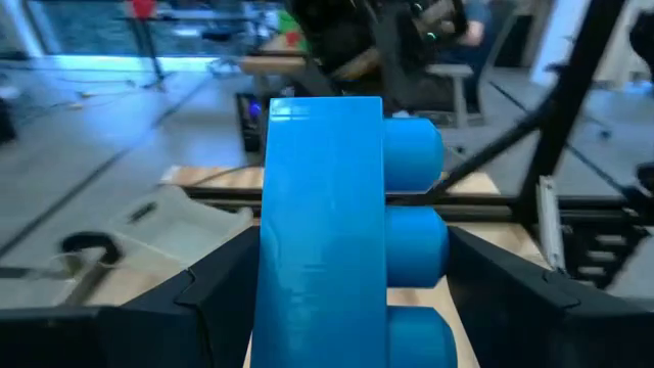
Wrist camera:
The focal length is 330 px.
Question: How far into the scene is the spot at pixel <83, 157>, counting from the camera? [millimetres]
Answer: roughly 2636mm

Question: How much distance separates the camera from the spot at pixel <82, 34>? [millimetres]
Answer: roughly 4273mm

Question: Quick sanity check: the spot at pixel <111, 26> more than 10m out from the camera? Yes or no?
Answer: no

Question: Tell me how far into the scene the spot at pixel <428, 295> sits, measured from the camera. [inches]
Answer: roughly 19.4in

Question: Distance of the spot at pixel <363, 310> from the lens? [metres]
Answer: roughly 0.090m

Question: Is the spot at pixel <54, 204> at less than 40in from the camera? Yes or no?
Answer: no

